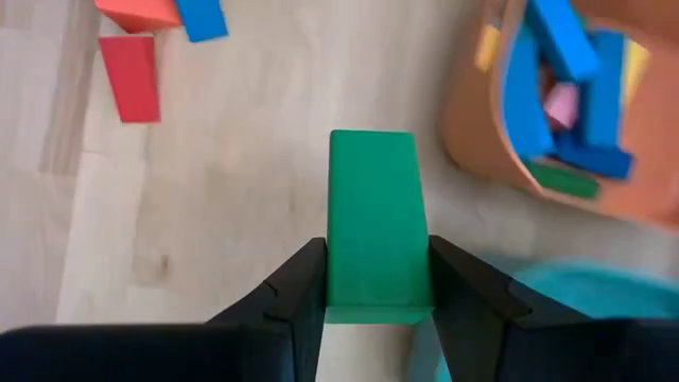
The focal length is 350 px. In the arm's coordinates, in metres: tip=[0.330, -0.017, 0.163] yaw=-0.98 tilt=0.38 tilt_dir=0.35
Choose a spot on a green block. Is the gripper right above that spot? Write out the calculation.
Green block: pixel (373, 221)
Where the gripper would land: (376, 251)
Error right in the image ≈ -0.002 m
Error up in the image ≈ 0.010 m
Image right, in the arm's axes = (cos(yaw), sin(yaw)) = (cos(-0.98), sin(-0.98)) = (0.557, -0.830)
Image up, in the arm's axes = (-sin(yaw), cos(yaw)) = (0.830, 0.557)
Move = error right · image right + error up · image up = -0.002 · (0.557, -0.830) + 0.010 · (0.830, 0.557) = (0.007, 0.007) m
Target = tip + move = (0.330, -0.017) + (0.007, 0.007) = (0.337, -0.010) m
Length of the move = √(0.007² + 0.007²) = 0.010 m
Lined up (within 0.02 m)? 0.010 < 0.02, so yes
